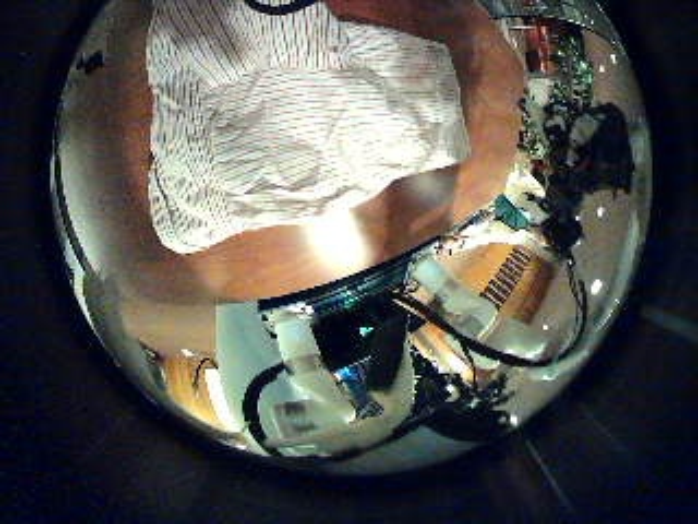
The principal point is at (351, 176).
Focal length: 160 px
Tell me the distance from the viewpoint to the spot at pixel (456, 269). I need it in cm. 342 cm
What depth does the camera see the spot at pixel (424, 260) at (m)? 0.49 m
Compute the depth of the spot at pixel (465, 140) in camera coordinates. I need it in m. 0.26 m
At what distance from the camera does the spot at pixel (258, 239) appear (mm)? 184 mm
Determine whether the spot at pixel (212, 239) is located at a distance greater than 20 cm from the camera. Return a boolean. False
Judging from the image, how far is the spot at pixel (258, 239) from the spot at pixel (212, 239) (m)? 0.08 m
